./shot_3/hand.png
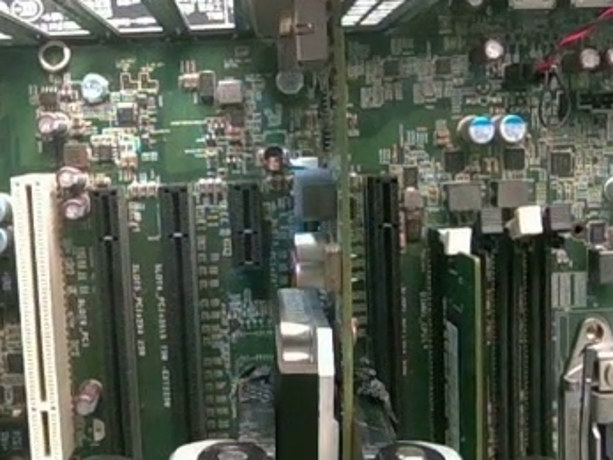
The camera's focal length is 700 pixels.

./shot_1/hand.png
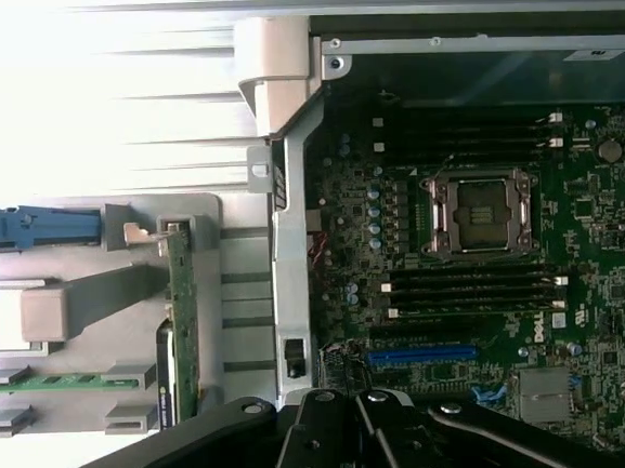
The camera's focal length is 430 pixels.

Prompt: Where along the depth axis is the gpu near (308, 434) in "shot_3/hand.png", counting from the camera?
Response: 126 mm or so.

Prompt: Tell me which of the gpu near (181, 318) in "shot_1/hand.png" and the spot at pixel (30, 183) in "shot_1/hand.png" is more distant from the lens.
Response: The spot at pixel (30, 183) in "shot_1/hand.png".

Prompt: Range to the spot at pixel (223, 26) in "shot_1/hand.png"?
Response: Maybe 371 mm.

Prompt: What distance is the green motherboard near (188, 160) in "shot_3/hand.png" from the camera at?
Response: Estimated at 208 mm.

